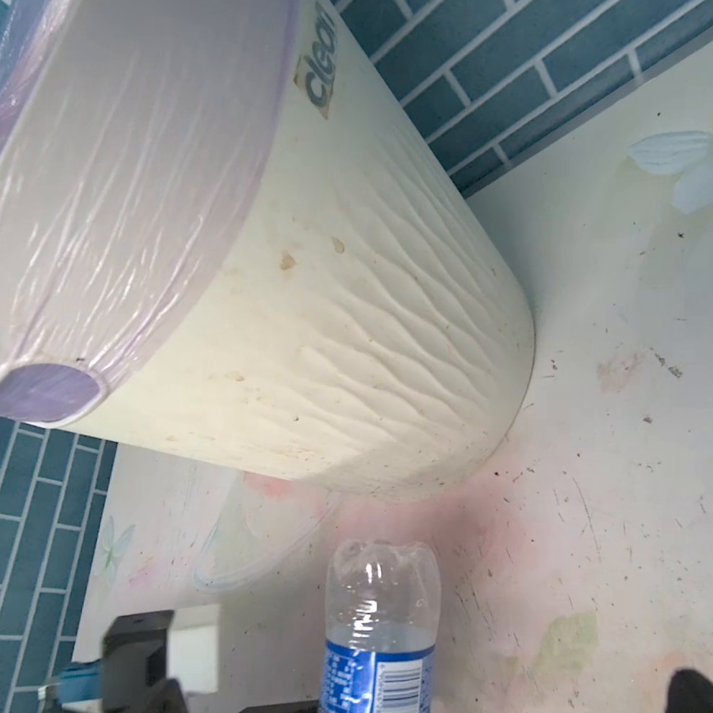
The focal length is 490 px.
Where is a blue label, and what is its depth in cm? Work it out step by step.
Position in the image: (377, 687)
Endpoints: (321, 693), (431, 700)
Span in pixels = sqrt((431 - 321)^2 + (700 - 693)^2) = 110 px
Actual span: about 5.3 cm
Distance = focal length * actual span / span in pixels = 490 * 5.3 / 110 = 23.6 cm
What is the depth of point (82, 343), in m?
0.170
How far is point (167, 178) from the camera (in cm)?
15.5
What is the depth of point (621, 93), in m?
0.412
